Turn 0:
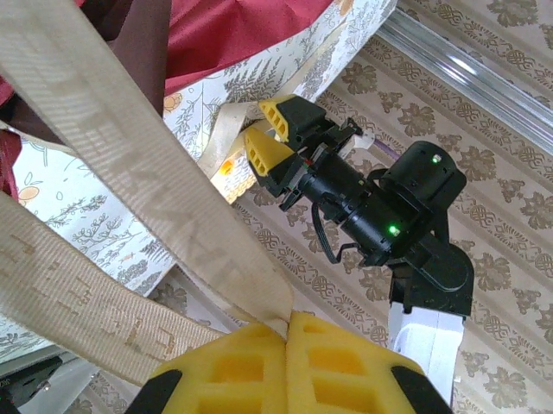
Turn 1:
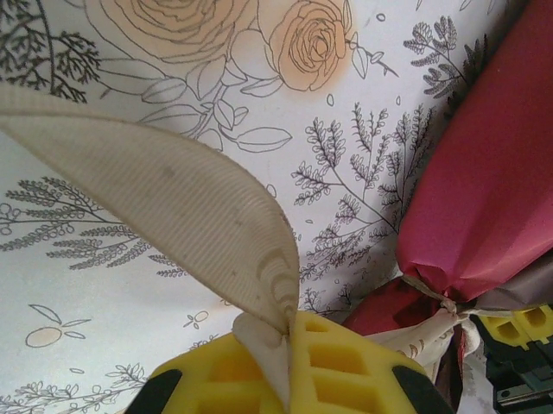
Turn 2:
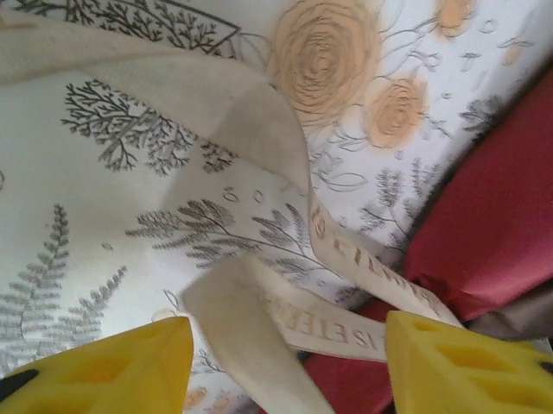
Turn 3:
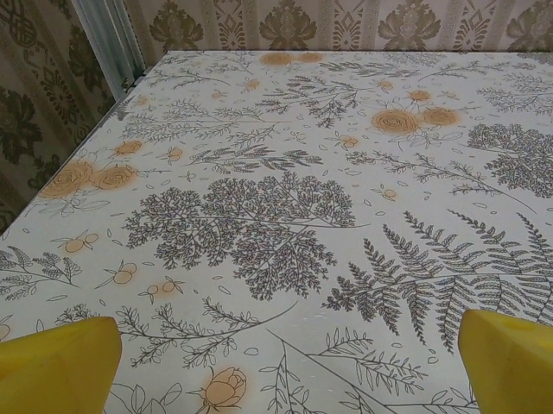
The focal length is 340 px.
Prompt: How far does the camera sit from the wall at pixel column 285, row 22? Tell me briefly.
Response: Roughly 40.1 centimeters.

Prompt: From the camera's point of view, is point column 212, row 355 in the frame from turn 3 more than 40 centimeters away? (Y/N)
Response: N

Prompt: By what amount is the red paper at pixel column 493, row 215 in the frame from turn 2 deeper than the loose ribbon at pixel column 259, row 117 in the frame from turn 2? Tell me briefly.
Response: by 5.4 centimeters

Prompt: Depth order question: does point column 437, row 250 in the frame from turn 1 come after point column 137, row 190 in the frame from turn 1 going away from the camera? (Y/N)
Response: Y

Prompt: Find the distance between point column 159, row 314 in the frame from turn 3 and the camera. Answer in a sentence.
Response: It's 18.4 centimeters away.

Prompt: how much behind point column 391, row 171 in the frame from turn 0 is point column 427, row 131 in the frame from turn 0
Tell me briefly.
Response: Roughly 27.8 centimeters.

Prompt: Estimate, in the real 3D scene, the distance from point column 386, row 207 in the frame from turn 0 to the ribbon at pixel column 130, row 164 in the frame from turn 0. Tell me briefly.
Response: Best guess: 29.3 centimeters.

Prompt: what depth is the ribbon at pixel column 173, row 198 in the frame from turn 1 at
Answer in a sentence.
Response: I'd say 7.3 centimeters.

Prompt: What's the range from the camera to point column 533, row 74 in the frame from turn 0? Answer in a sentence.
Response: It's 53.9 centimeters away.

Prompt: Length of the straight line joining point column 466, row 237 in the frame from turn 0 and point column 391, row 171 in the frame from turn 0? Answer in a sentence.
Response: I get 34.0 centimeters.

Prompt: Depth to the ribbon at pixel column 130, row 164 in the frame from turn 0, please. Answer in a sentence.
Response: The depth is 7.2 centimeters.

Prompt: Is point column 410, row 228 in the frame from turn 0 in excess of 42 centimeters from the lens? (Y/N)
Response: N

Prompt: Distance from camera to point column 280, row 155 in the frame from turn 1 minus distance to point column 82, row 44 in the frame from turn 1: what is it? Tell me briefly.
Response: by 4.6 centimeters

